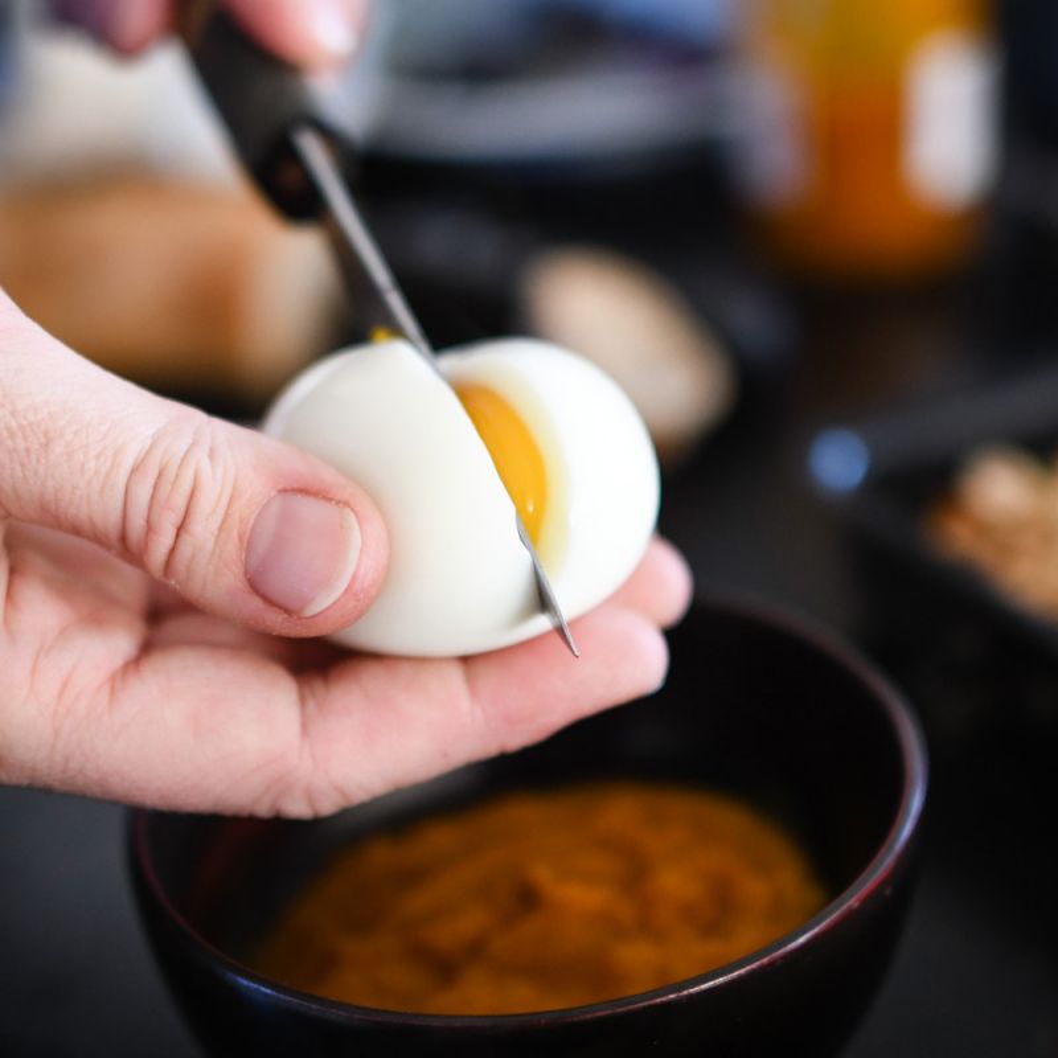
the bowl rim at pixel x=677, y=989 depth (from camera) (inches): 10.3
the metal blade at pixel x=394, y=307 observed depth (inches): 12.6
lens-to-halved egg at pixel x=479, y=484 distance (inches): 11.6
